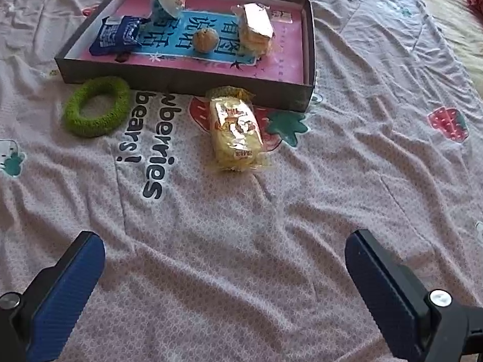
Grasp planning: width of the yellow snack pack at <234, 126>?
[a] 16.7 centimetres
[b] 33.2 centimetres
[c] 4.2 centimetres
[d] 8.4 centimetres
c
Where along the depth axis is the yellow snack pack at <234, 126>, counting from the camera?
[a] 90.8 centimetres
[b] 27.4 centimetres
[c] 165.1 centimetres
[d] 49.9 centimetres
b
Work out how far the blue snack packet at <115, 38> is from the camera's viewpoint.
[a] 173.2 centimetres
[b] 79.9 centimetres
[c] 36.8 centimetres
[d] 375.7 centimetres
c
